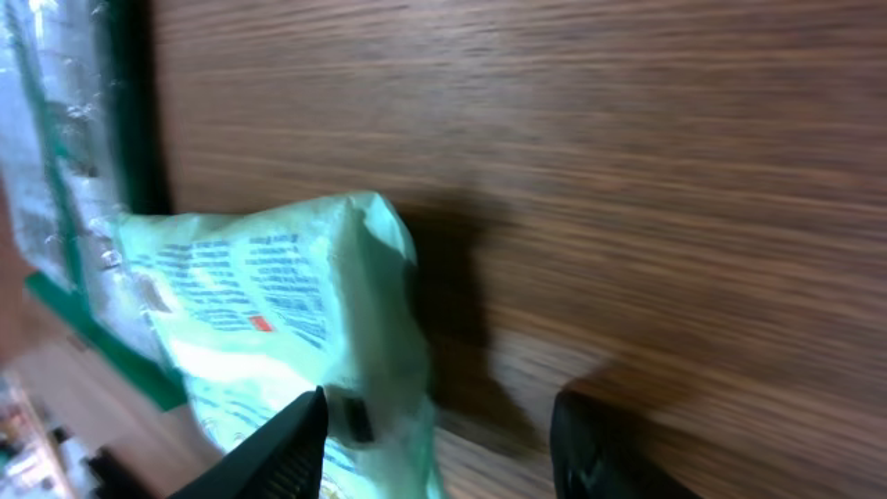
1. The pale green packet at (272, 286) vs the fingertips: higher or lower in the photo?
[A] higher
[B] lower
[A]
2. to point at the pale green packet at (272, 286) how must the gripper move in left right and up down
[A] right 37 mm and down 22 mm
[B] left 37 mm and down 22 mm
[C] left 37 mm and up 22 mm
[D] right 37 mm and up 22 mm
[C]
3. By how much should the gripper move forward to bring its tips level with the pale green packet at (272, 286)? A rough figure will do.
16 mm
